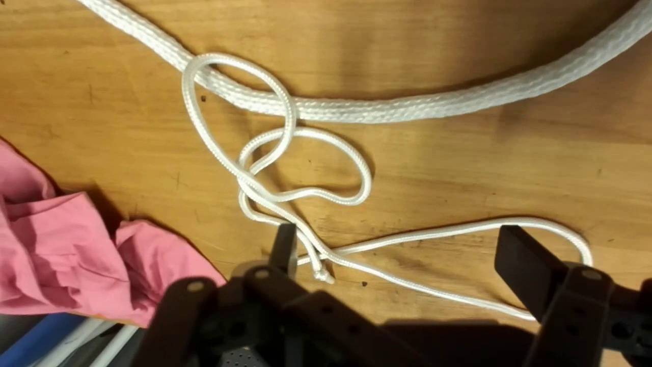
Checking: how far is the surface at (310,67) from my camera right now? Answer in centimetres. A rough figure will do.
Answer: Roughly 22 centimetres.
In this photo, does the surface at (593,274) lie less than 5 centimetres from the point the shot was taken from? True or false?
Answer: False.
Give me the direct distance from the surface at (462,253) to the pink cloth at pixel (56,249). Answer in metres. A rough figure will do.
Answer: Estimated: 0.35 metres.
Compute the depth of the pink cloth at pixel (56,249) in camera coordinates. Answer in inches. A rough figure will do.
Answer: Looks like 13 inches.
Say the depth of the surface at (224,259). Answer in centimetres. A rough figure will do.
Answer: About 35 centimetres from the camera.
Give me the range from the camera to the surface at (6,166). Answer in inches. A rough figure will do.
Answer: 13 inches, roughly.
